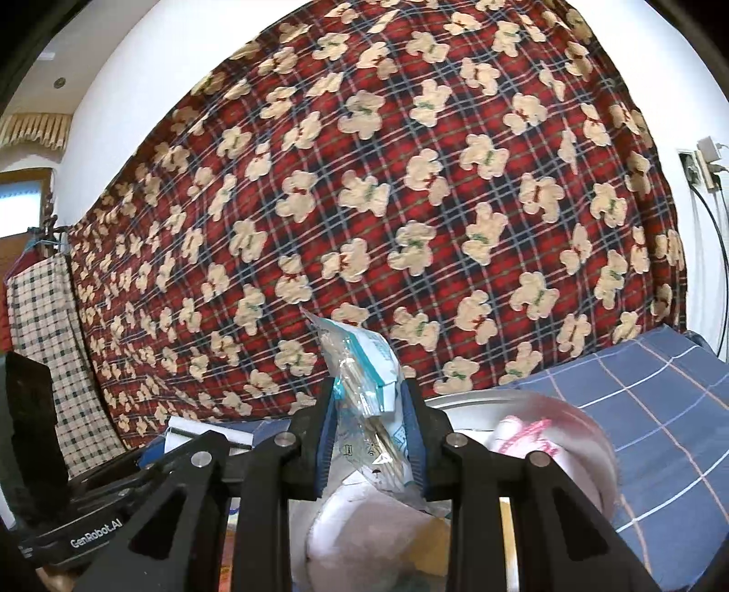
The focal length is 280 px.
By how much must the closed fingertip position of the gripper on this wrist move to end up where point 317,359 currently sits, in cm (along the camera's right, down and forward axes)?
(-8.3, 3.7, 31.7)

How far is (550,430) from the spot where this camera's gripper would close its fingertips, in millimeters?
174

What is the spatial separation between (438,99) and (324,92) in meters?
0.172

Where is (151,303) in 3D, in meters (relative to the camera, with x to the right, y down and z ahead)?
(-0.495, -0.025, 0.503)

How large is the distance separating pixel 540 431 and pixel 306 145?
0.449 m

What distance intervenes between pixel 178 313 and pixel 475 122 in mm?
639

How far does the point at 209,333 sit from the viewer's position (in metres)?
0.473

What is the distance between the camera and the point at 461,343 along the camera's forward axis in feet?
1.316

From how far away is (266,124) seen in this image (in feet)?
1.248

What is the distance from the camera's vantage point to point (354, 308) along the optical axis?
1.349 feet

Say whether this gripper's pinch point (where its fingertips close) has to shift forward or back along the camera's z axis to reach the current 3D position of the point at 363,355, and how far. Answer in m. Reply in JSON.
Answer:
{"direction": "back", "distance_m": 0.025}

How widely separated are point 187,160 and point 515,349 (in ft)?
2.271

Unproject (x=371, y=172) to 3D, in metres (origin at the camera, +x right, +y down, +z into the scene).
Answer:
(0.005, -0.198, 0.358)

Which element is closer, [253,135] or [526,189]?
[526,189]

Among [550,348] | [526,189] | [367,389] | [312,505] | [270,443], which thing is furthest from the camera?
[550,348]

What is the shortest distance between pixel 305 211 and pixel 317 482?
0.378 meters

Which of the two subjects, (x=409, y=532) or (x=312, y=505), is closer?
(x=409, y=532)

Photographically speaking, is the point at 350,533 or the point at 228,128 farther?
the point at 228,128

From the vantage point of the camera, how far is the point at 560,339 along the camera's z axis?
1.159 feet

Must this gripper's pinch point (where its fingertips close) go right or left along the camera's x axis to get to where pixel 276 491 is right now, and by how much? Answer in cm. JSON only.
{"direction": "left", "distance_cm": 2.3}

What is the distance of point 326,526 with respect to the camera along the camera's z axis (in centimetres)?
21.5

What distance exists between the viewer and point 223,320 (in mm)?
457

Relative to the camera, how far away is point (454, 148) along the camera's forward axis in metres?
0.329

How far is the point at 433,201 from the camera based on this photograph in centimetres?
35.3

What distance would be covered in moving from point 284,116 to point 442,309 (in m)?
0.405

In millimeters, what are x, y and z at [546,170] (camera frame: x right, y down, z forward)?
(252, -201, 296)

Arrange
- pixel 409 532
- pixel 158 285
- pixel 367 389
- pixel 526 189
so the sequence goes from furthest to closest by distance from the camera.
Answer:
pixel 158 285, pixel 526 189, pixel 409 532, pixel 367 389
